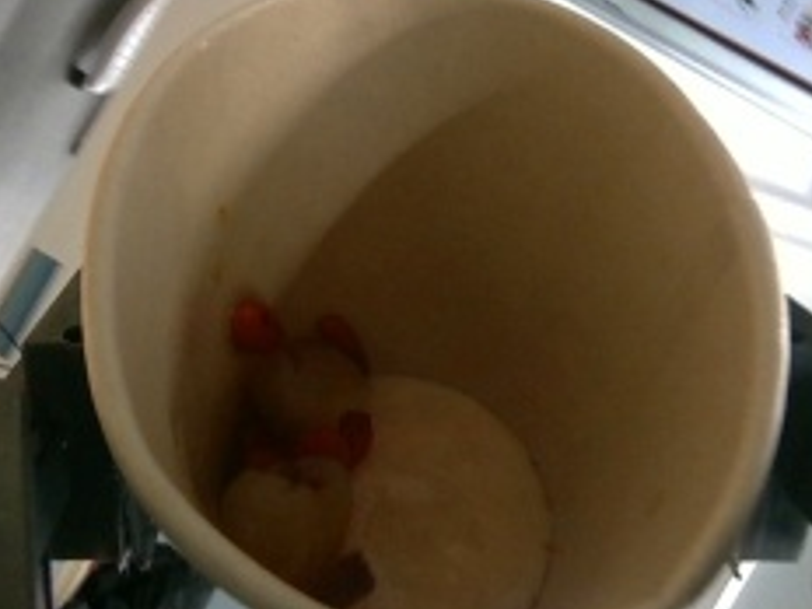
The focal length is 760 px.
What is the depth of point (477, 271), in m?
0.13
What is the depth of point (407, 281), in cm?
13.8
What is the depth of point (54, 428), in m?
0.07
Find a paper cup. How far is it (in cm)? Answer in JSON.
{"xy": [435, 302], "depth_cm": 13.9}
